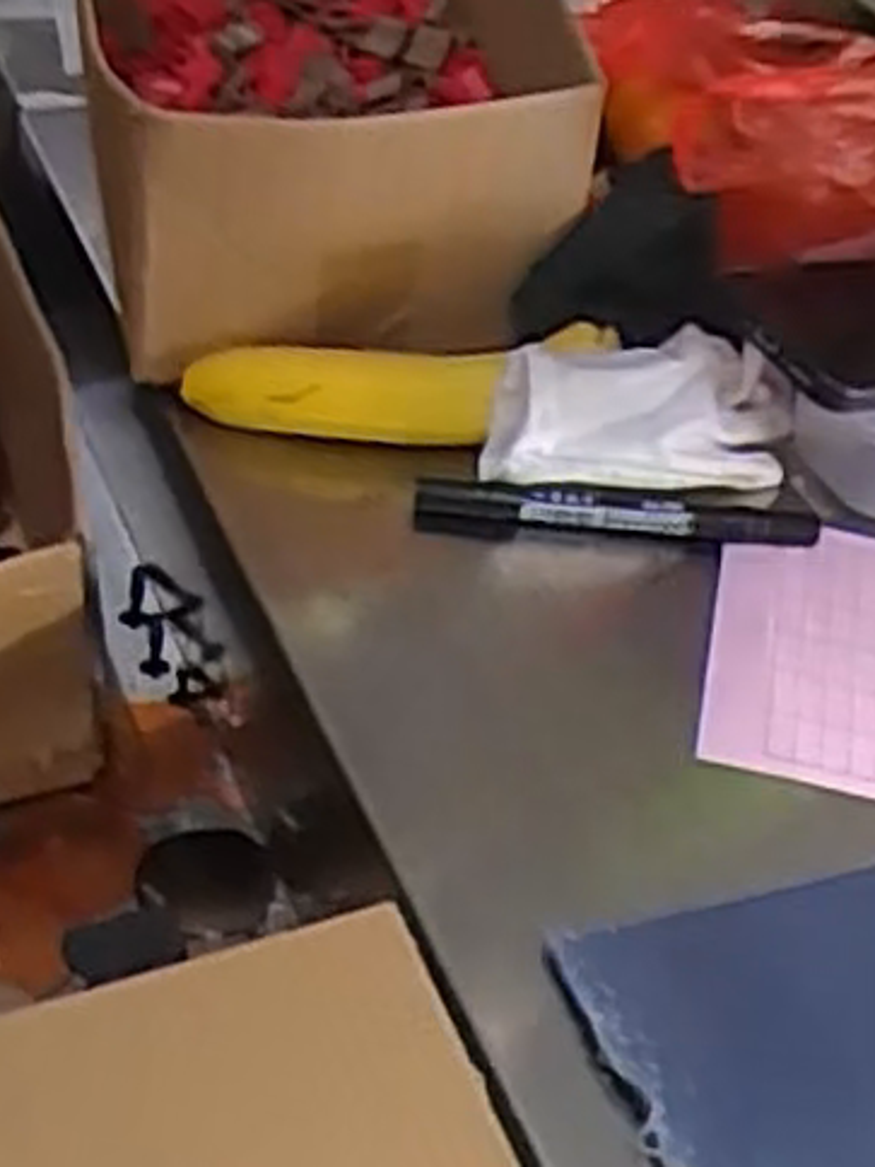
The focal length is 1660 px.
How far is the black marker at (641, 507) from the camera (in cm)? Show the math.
Edge pixels: (413, 497), (821, 528)
Actual size across the view ≈ 17.2 cm
Apparent size = √((821 − 413)² + (528 − 497)²) = 409 px
Depth = focal length × actual size ÷ apparent size = 1660 × 17.2 ÷ 409 = 69.8 cm
